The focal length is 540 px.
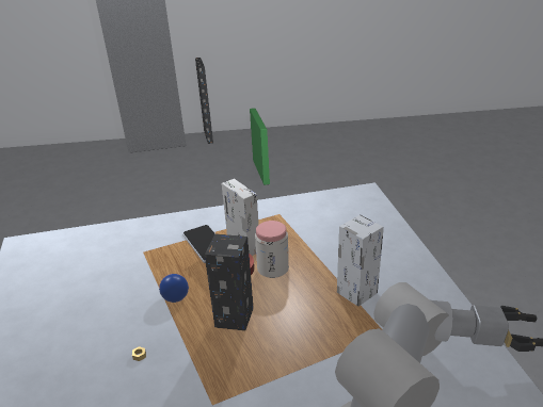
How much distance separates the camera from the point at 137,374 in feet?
3.565

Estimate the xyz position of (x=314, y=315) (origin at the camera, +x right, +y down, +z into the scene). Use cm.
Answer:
(9.7, 25.7, 120.5)

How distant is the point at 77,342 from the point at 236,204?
0.480 meters

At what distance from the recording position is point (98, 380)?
1078mm

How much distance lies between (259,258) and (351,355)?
0.579 metres

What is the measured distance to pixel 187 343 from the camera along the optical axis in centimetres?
115.2

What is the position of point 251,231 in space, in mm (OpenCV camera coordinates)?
(-51, 73, 1369)

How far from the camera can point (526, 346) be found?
38.04 inches

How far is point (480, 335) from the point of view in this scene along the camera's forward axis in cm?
99.6

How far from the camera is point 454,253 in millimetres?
2815

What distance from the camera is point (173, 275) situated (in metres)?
1.249

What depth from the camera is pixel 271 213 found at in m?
1.580

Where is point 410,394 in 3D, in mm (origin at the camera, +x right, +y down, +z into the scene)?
(185, 256, 692)

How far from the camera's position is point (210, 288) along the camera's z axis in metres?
1.127

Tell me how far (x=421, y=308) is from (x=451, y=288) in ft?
1.035

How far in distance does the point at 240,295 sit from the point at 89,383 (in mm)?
343
